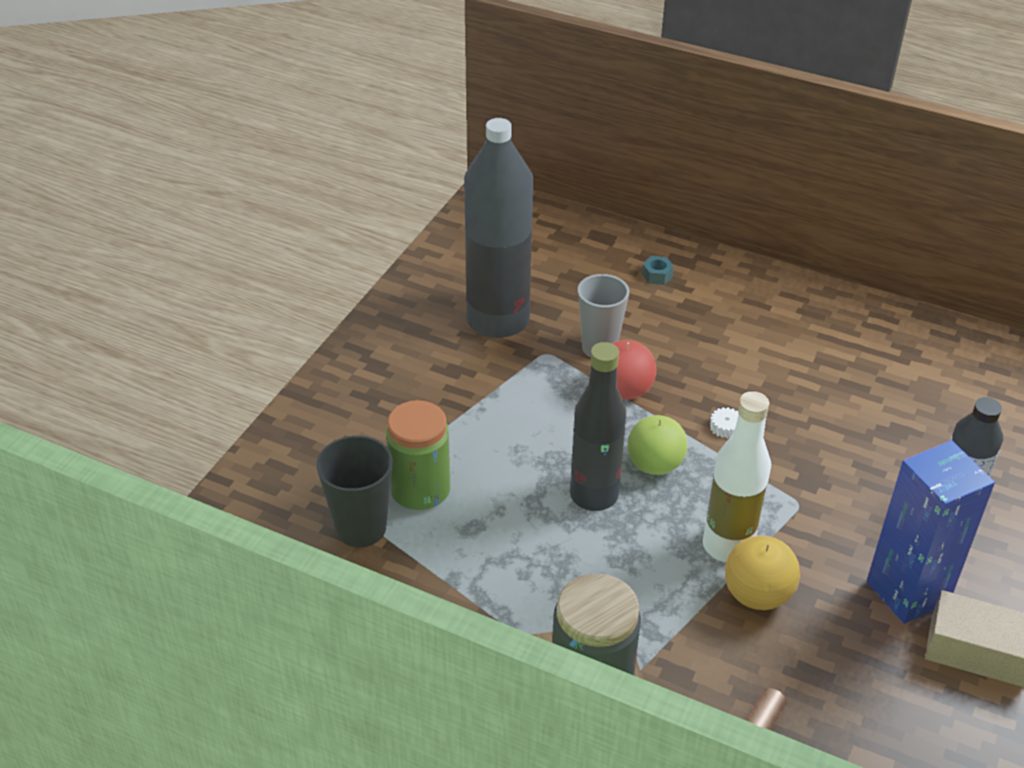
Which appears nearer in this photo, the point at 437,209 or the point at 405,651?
the point at 405,651

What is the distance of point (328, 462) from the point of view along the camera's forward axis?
5.084ft

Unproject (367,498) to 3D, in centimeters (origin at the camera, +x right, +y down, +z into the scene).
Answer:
(-16.1, 12.8, 150.9)

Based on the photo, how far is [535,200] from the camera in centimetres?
208.3

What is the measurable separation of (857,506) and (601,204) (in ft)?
2.18

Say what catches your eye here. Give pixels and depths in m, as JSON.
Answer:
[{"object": "cup", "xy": [354, 471], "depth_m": 1.582}]

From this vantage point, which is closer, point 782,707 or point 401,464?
point 782,707

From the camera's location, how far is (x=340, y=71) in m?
4.17

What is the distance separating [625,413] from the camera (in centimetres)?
154.4

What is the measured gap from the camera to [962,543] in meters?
1.45

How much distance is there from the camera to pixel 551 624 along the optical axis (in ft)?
4.93

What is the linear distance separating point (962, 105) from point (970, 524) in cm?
294.2

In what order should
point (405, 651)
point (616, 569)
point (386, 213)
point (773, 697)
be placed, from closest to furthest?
point (405, 651) → point (773, 697) → point (616, 569) → point (386, 213)

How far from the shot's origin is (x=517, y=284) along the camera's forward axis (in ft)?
5.89

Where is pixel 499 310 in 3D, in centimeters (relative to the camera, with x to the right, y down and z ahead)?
(-1.7, -9.9, 181.7)

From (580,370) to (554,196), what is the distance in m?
0.40

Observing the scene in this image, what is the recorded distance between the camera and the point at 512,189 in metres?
1.69

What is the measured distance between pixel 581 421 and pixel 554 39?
0.65 metres
